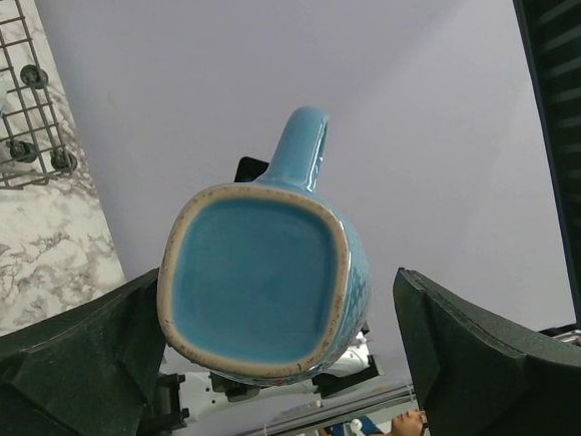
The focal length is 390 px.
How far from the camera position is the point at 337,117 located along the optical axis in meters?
0.83

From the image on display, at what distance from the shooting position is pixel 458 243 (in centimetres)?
84.9

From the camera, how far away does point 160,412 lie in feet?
1.71

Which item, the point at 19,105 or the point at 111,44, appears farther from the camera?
the point at 111,44

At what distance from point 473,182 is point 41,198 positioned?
0.81 m

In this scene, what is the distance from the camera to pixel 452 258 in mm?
853

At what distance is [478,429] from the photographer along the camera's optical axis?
0.08m

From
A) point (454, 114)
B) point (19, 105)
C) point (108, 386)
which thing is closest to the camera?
point (108, 386)

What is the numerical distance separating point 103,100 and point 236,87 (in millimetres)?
281

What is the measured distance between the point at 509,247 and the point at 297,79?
1.934 ft

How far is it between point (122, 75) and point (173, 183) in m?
0.25

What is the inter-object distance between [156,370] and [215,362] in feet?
0.13

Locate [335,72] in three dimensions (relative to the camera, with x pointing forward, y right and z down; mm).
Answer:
(827, 94, -305)

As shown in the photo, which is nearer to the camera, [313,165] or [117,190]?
[313,165]

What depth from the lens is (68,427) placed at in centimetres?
8.0

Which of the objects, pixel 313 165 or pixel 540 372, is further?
pixel 313 165

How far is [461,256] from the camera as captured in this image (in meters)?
0.85

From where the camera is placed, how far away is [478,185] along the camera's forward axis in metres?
0.83

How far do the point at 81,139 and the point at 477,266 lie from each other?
35.31 inches

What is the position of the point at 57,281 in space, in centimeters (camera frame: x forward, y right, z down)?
(60.2, -35.5, 9.6)

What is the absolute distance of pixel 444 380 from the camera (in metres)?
0.10

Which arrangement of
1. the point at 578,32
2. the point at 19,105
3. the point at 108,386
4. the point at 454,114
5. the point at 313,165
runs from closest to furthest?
the point at 108,386, the point at 313,165, the point at 19,105, the point at 454,114, the point at 578,32

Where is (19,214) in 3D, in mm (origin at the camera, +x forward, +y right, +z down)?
(559, -381, -4)
